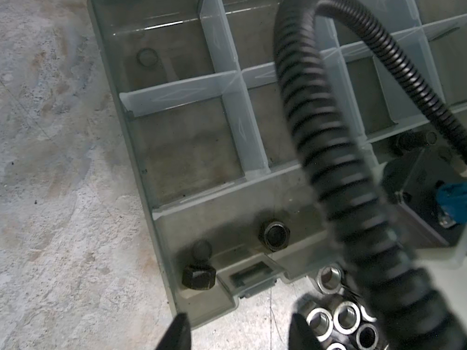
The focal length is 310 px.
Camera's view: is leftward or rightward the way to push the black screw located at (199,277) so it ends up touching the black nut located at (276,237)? Rightward
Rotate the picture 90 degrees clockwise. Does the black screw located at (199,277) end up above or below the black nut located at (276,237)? Above
